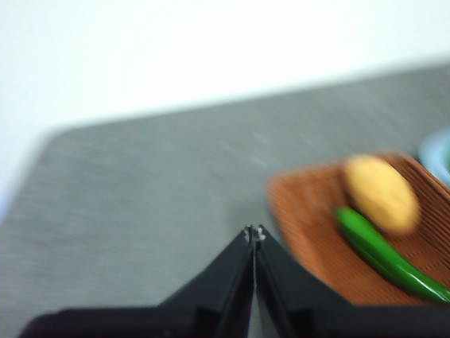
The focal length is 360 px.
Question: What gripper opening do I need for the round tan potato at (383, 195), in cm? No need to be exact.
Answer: 6

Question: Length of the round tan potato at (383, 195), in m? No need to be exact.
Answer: 0.11

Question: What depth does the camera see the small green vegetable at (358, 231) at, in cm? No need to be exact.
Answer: 39

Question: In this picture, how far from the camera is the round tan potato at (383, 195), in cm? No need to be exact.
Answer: 40

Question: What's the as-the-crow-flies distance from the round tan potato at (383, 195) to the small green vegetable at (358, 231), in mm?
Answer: 49

